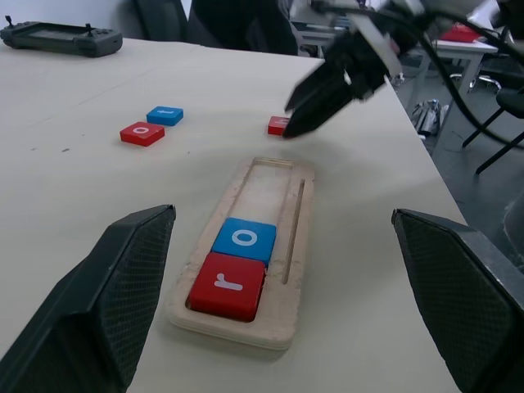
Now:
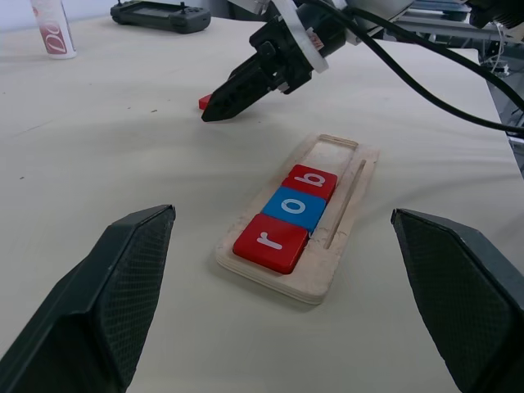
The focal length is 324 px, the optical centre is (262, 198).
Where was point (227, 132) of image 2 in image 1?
[157, 164]
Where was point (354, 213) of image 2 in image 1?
[304, 238]
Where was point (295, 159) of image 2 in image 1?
[234, 187]
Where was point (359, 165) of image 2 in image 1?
[299, 185]
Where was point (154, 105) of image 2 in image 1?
[68, 141]
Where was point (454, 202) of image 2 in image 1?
hidden
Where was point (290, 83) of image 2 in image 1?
moved
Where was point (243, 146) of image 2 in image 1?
[177, 178]
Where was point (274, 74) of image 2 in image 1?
moved
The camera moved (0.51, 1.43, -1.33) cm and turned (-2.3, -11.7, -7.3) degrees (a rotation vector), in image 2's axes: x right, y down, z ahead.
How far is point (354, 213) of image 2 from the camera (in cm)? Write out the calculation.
In image 1: (304, 238)
Lens distortion: small
Without the rotation = (304, 238) rotated by (2.3, 11.7, 7.3) degrees = (369, 236)
Parallax in y = 236 − 213 = 23 px
Pixels from centre = 236 − 198 = 38 px
Depth = (focal length × move down − pixels from centre × move ahead) / parallax = (324 × 1.43 − 38 × (-1.33)) / 23 = (463.32 − (-50.54)) / 23 = 513.86 / 23 = 22.3 cm
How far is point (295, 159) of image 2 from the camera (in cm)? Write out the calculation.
In image 1: (234, 187)
Lens distortion: small
Without the rotation = (234, 187) rotated by (2.3, 11.7, 7.3) degrees = (303, 175)
Parallax in y = 175 − 159 = 16 px
Pixels from centre = 175 − 198 = -23 px
Depth = (focal length × move down − pixels from centre × move ahead) / parallax = (324 × 1.43 − (-23) × (-1.33)) / 16 = (463.32 − 30.59) / 16 = 432.73 / 16 = 27.0 cm
